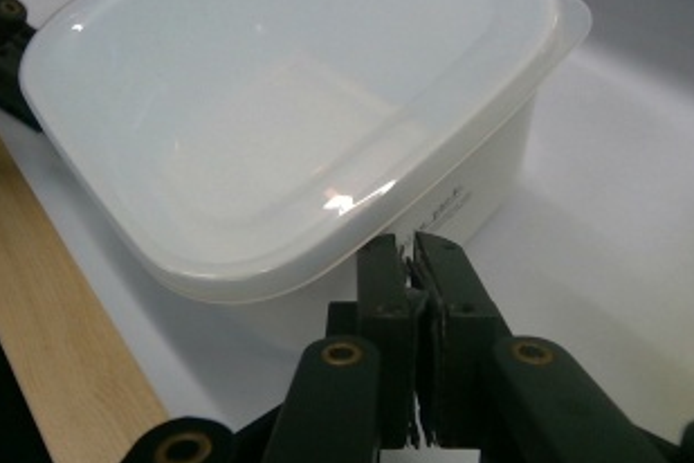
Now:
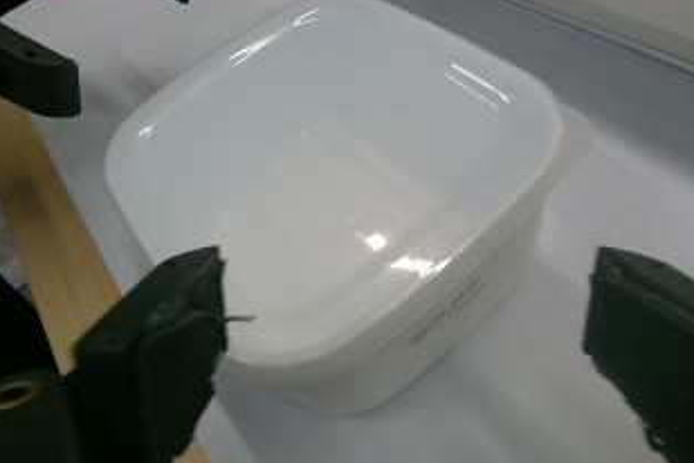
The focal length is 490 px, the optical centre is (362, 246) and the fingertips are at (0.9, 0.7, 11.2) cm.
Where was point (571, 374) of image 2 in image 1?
[563, 305]
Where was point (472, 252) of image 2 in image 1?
[443, 157]
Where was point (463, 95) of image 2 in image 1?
out of view
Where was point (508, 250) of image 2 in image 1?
[487, 164]
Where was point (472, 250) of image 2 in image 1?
[442, 154]
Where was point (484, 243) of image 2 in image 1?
[457, 146]
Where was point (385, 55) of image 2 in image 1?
out of view
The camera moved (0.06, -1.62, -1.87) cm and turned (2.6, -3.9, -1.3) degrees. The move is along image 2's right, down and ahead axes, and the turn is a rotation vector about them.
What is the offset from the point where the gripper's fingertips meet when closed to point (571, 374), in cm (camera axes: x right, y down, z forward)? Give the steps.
In image 1: (563, 305)
Lens distortion: small
With the camera's turn undone = (563, 305) rotated by (-2.6, 3.9, 1.3) degrees = (603, 335)
Parallax in y = 335 - 374 = -39 px
Pixels from centre = 335 - 246 = 89 px
Depth = (focal length * move down - pixels from centre * move ahead) / parallax = (490 * (-1.62) - 89 * (-1.87)) / (-39) = (-793.8 - (-166.43)) / (-39) = -627.37 / (-39) = 16.1 cm
Right of the camera = (x - centre x) * depth / focal length = (571 - 362) * 16.1 / 490 = 6.9 cm
Down from the camera = (y - centre y) * depth / focal length = (374 - 246) * 16.1 / 490 = 4.2 cm
From the fingertips = (right, down, depth) - fingertips = (6.9, 4.2, 16.1) - (0.9, 0.7, 11.2) = (6.0, 3.5, 4.9) cm
Would the fingertips close on that exact spot? no
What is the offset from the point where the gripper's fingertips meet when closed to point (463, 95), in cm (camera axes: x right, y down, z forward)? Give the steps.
In image 1: out of view, so can't triangulate
Estimated depth ≈ 13.8 cm
Right of the camera = (x - centre x) * depth / focal length = (463 - 362) * 13.8 / 490 = 2.8 cm
Down from the camera = (y - centre y) * depth / focal length = (95 - 246) * 13.8 / 490 = -4.3 cm
From the fingertips = (right, down, depth) - fingertips = (2.8, -4.3, 13.8) - (0.9, 0.7, 11.2) = (1.9, -5.0, 2.6) cm
Would the fingertips close on that exact spot? no
